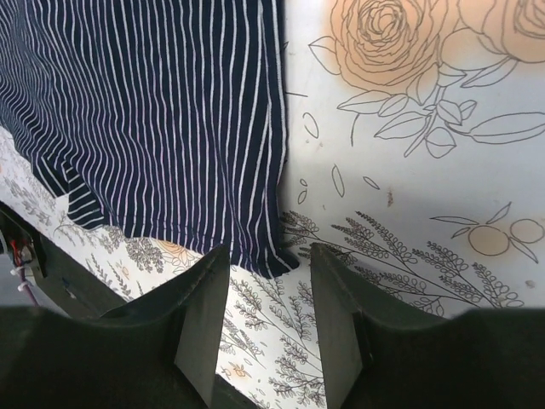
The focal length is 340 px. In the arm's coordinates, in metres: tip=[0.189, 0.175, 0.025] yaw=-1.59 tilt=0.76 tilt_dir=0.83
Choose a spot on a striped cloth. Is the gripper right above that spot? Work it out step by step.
Striped cloth: at (142, 110)
Going straight down, the gripper lands at: (280, 243)
Offset right in the image ≈ -0.095 m
Offset up in the image ≈ 0.053 m
Image right, in the arm's axes = (cos(yaw), sin(yaw)) = (cos(-1.59), sin(-1.59)) = (-0.019, -1.000)
Image up, in the arm's axes = (-sin(yaw), cos(yaw)) = (1.000, -0.019)
Move = offset right × image right + offset up × image up = -0.095 × (-0.019, -1.000) + 0.053 × (1.000, -0.019) = (0.055, 0.094) m
Target = tip + move = (0.189, 0.175) + (0.055, 0.094) = (0.244, 0.269) m
Length of the move = √(0.055² + 0.094²) = 0.109 m
Lined up (within 0.02 m)? 0.109 ≥ 0.02, so no
